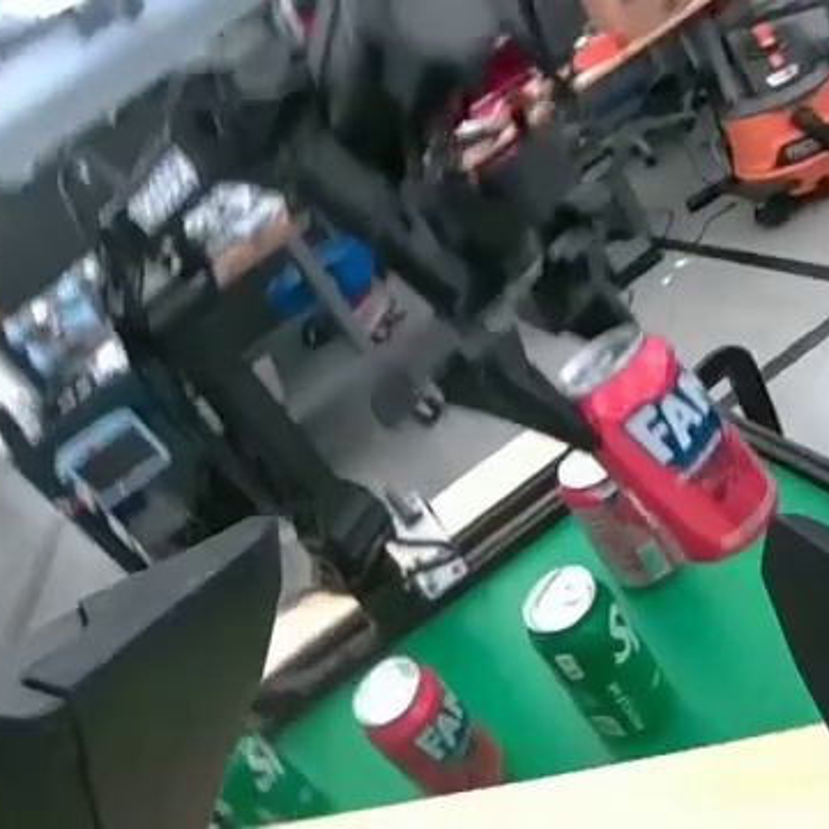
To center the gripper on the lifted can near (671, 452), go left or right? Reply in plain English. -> The side of the gripper that the lifted can near (671, 452) is on is the right.
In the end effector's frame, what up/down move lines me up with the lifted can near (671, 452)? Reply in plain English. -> The up/down move of the end effector in its own frame that lines it up with the lifted can near (671, 452) is 8.3 centimeters down.
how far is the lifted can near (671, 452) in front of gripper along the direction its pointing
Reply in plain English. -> The gripper's remaining advance to be level with the lifted can near (671, 452) is 22.8 centimeters.
